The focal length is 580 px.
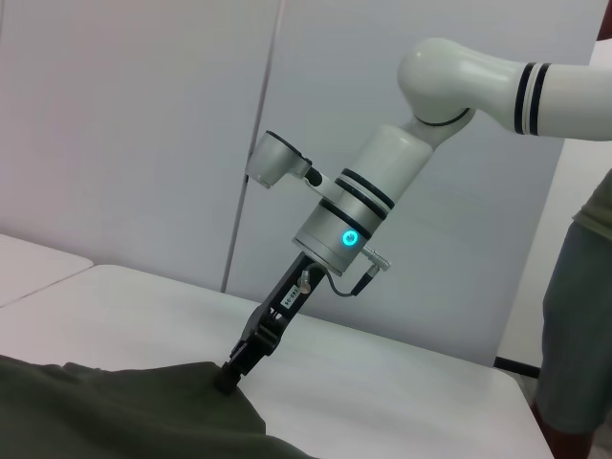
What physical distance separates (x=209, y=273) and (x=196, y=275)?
2.0 cm

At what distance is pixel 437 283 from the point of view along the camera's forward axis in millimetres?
786

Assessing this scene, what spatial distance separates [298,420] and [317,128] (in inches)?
15.21

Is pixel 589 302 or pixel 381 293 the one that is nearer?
pixel 381 293

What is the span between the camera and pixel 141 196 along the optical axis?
818mm

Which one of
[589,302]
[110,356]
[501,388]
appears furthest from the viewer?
[589,302]

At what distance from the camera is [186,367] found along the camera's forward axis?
564 mm

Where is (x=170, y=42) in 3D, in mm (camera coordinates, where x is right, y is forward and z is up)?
(-168, 768, 250)

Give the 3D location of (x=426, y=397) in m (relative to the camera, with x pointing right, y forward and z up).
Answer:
(0.138, 0.638, -0.179)

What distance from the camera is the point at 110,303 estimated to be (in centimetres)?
69.7

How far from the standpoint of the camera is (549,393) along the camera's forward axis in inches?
44.50

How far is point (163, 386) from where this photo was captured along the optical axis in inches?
20.81

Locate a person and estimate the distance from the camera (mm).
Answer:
[579,316], 1045 mm

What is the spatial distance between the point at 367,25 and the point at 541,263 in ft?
6.335

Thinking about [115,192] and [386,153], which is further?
[115,192]

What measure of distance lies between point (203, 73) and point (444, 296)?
1.438ft

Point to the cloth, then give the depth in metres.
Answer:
(116, 403), 0.471 metres

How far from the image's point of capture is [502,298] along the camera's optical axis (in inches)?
30.78

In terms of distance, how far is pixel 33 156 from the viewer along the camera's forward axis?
2.728 ft
